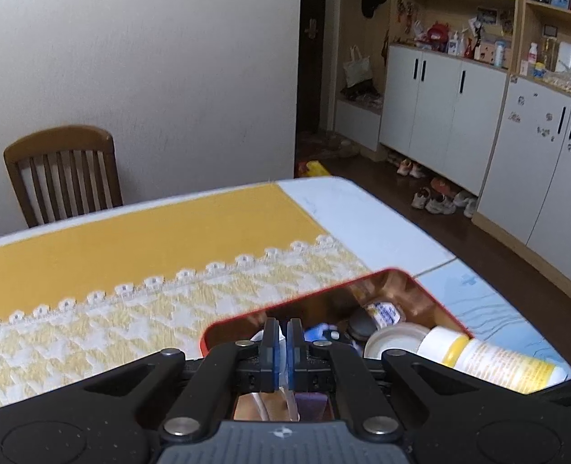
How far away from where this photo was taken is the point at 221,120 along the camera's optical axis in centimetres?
115.3

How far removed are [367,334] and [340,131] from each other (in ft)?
9.624

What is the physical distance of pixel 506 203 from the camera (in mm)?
1663

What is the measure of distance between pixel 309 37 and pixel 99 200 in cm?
246.9

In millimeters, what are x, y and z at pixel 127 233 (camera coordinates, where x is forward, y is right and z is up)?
(419, -211, -1)

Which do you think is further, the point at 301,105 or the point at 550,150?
the point at 301,105

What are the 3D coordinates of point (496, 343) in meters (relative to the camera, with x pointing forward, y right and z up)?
(0.289, 0.219, -0.114)

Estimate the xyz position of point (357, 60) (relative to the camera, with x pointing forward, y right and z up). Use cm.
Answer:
(271.4, 64.3, 153.7)

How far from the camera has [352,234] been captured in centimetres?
44.3

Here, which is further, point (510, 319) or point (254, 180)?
point (254, 180)

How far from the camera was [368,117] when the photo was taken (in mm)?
2597

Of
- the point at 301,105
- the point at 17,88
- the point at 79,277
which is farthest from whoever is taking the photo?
the point at 301,105

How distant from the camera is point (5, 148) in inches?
31.73

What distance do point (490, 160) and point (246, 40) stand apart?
1506 mm

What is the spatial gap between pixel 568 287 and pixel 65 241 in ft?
6.841

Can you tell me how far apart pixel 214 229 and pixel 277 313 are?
214 mm

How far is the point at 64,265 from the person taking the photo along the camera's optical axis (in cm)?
35.9

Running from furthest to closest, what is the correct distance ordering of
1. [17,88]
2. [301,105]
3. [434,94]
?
[301,105] → [434,94] → [17,88]

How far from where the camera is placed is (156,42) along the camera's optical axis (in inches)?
35.56

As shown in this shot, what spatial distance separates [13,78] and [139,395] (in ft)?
3.806

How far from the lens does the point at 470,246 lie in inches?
67.35

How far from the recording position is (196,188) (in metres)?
1.240

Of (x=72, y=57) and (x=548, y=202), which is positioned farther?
(x=548, y=202)
